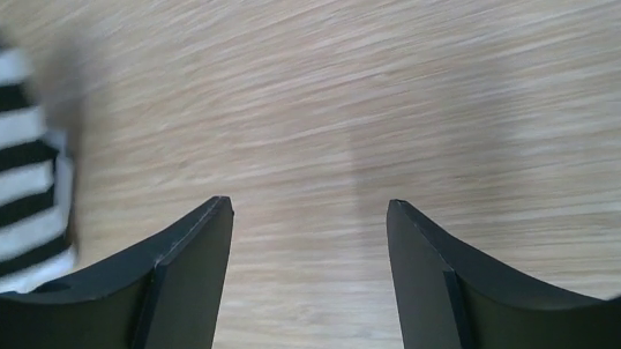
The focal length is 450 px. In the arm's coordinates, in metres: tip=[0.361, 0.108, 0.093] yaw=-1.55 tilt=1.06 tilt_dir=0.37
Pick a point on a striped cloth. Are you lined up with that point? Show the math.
Striped cloth: pixel (8, 171)
Spot straight below the gripper: (395, 206)
Gap right in the image ≈ -0.232 m
Gap up in the image ≈ 0.019 m
Image right, in the arm's axes = (cos(yaw), sin(yaw)) = (cos(-1.55), sin(-1.55)) = (0.021, -1.000)
Image up, in the arm's axes = (-sin(yaw), cos(yaw)) = (1.000, 0.021)
Move = gap right * image right + gap up * image up = -0.232 * (0.021, -1.000) + 0.019 * (1.000, 0.021) = (0.014, 0.232) m
New position = tip + move = (0.361, 0.108) + (0.014, 0.232) = (0.375, 0.340) m
Distance to move = sqrt(0.014^2 + 0.232^2) = 0.232 m
Lined up (within 0.02 m)? 0.232 >= 0.02, so no
